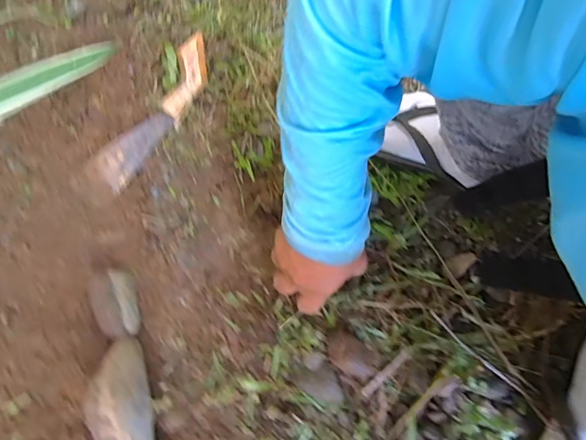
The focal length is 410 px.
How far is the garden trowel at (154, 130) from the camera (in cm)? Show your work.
Edge pixels: (204, 43), (95, 184)
Physical span ~ 25.1 cm
Apparent span = sqrt((204 - 95)**2 + (184 - 43)**2) = 178 px
Distance = focal length * physical span / apparent span = 410 * 25.1 / 178 = 57.8 cm
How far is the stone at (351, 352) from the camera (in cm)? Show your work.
Edge pixels: (328, 335), (373, 376)
Physical span ~ 7.0 cm
Apparent span = sqrt((373 - 328)**2 + (376 - 335)**2) = 61 px
Distance = focal length * physical span / apparent span = 410 * 7.0 / 61 = 47.0 cm
